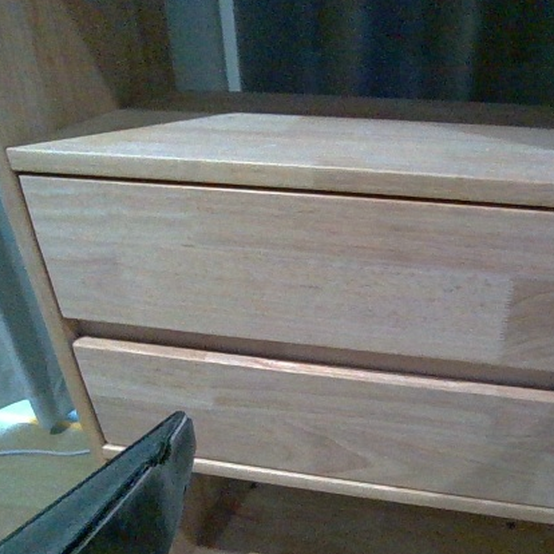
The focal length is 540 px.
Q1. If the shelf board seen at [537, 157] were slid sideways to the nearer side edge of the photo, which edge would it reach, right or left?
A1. right

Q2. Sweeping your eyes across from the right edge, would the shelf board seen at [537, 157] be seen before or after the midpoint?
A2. before

